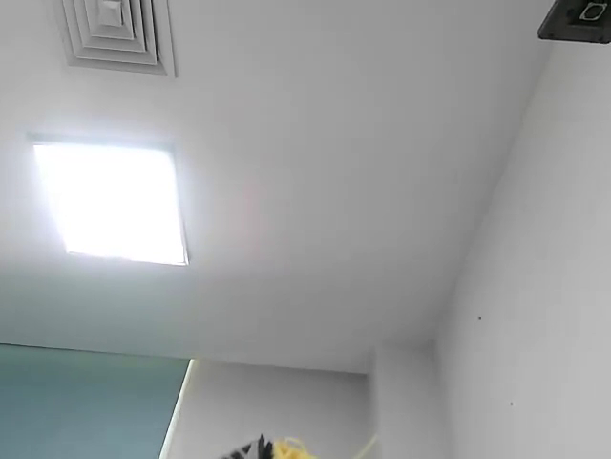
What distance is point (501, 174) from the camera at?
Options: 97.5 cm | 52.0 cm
97.5 cm
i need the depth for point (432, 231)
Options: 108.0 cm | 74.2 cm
108.0 cm
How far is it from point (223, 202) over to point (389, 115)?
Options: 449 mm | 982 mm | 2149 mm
449 mm
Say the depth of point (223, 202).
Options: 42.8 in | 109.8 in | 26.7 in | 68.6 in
42.8 in
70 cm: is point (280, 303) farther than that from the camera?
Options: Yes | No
Yes
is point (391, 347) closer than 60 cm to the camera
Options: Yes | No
No
